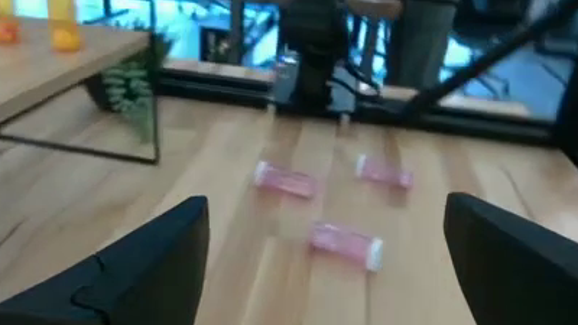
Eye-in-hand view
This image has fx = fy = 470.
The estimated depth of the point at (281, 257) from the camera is 15.8 inches.
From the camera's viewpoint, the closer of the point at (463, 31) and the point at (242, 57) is the point at (242, 57).
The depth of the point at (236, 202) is 18.5 inches.
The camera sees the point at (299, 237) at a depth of 16.9 inches.
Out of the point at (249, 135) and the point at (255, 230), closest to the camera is the point at (255, 230).
